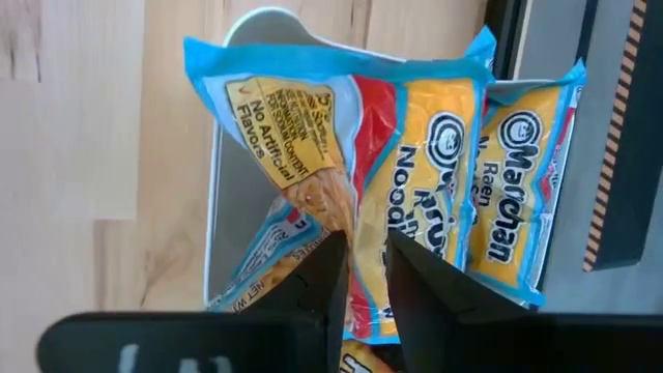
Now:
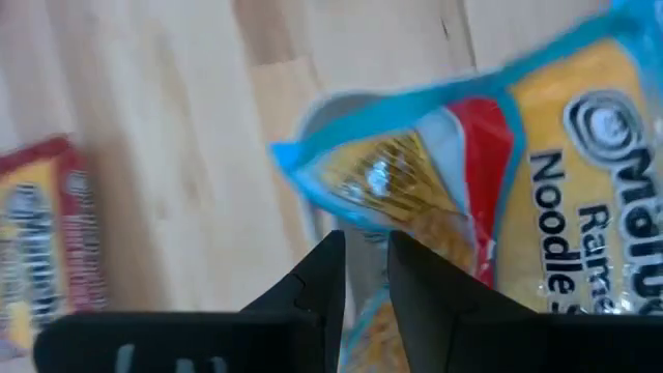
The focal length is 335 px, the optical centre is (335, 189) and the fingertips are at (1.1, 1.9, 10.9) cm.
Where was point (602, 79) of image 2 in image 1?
[457, 106]
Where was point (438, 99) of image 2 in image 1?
[352, 67]
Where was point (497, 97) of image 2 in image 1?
[396, 88]
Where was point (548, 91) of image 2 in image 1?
[427, 100]
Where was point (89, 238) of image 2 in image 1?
out of view
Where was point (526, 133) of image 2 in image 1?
[404, 126]
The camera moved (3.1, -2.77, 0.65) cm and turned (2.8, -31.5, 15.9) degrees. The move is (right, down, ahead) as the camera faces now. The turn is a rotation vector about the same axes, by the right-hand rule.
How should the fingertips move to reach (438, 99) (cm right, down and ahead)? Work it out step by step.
Match in image 1: (352, 67)
Lens distortion: small
Corrected for the turn = (352, 67) rotated by (-2.8, 31.5, -15.9) degrees = (517, 38)
Disparity in x = 517 − 438 = 79 px
Pixels from centre = 517 − 335 = 182 px
Depth = (focal length × move right − pixels from centre × move ahead) ÷ disparity = (335 × 3.1 − 182 × 0.65) ÷ 79 = (1038.5 − 118.3) ÷ 79 = 920.2 ÷ 79 = 11.6 cm
Right of the camera = (x − centre x) × depth ÷ focal length = (438 − 335) × 11.6 ÷ 335 = 3.6 cm
Down from the camera = (y − centre y) × depth ÷ focal length = (99 − 189) × 11.6 ÷ 335 = -3.1 cm
From the fingertips = (right, down, depth) − fingertips = (3.6, -3.1, 11.6) − (1.1, 1.9, 10.9) = (2.5, -5.0, 0.7) cm
Would closing now pinch that exact spot? no
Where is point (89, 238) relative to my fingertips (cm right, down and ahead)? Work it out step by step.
Match in image 1: out of view, so can't triangulate
Estimated depth ≈ 21.2 cm
Right of the camera ≈ -15.8 cm
Down from the camera ≈ 3.2 cm
From the fingertips = (right, down, depth) − fingertips = (-15.8, 3.2, 21.2) − (1.1, 1.9, 10.9) = (-16.9, 1.3, 10.3) cm
Would closing now pinch that exact spot? no
